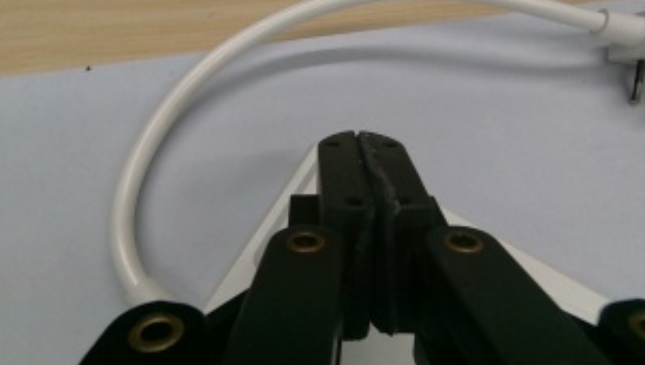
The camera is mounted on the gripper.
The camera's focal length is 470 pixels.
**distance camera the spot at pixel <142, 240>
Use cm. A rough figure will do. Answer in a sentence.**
Along the camera's viewing axis, the spot at pixel <142, 240> is 14 cm out.

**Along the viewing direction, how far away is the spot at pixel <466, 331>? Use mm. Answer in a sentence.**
From the lens, the spot at pixel <466, 331> is about 62 mm away.

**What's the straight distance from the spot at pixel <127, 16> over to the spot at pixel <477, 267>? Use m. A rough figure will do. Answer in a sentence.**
The spot at pixel <477, 267> lies at a distance from the spot at pixel <127, 16> of about 0.20 m.

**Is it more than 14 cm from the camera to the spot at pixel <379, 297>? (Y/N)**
N.

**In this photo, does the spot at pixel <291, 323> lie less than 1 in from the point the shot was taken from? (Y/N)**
N.

